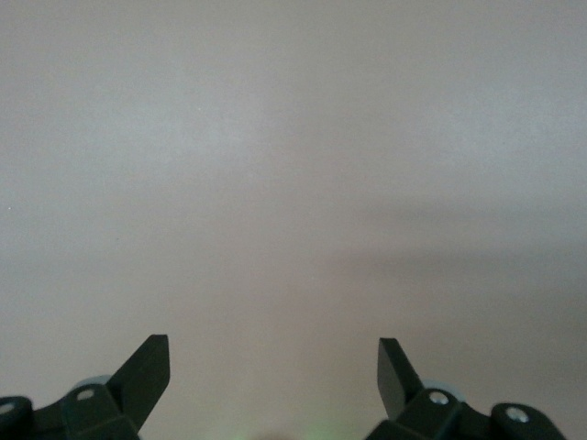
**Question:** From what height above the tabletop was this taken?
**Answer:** Around 61.7 centimeters

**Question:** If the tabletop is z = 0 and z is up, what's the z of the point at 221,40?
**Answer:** Around 0.0 centimeters

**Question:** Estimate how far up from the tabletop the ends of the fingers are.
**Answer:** Around 46.4 centimeters

